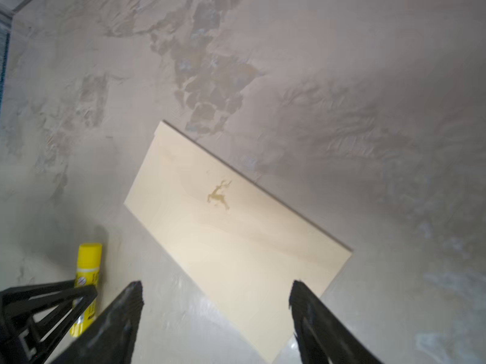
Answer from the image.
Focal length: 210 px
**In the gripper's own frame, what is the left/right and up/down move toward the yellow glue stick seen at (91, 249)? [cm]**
15.1 left / 9.7 down

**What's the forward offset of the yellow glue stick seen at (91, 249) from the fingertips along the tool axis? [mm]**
128

